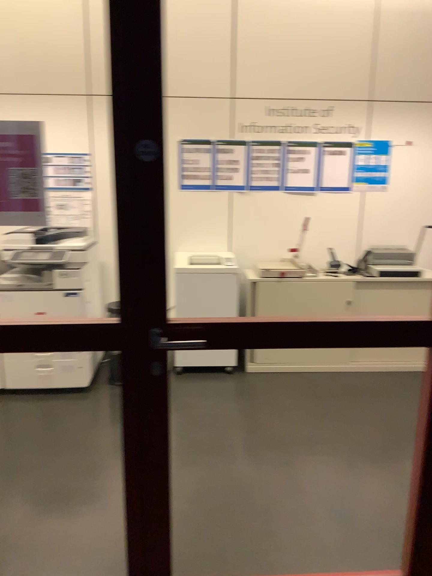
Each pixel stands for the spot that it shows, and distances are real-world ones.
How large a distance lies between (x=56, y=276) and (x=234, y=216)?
1.56m

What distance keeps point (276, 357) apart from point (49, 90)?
276cm

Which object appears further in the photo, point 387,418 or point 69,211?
point 69,211

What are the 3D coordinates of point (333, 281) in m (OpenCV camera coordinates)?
(0.94, 0.00, 3.79)

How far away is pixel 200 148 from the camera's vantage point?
3.91m

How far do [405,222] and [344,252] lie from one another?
577 millimetres

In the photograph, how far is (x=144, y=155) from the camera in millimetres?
1365

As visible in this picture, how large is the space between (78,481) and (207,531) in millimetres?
738

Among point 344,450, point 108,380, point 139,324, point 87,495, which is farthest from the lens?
point 108,380

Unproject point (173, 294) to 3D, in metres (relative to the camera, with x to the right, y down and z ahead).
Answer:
(-0.32, 0.10, 3.70)

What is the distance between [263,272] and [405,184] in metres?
1.47

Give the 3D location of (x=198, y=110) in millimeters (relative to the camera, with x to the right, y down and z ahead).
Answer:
(-138, -1386, 3854)

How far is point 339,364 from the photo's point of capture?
153 inches

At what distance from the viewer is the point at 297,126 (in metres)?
3.94

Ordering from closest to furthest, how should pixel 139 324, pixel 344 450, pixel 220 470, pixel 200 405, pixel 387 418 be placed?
pixel 139 324
pixel 220 470
pixel 344 450
pixel 387 418
pixel 200 405

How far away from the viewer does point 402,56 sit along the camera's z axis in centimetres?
387

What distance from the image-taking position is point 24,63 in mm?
3680

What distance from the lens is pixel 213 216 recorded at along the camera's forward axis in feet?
13.3

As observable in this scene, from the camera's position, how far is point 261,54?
3.80 metres

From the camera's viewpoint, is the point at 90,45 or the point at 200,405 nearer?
the point at 200,405

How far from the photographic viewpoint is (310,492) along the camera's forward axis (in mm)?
2371

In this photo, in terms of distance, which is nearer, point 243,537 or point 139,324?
point 139,324

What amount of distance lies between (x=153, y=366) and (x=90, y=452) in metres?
1.47
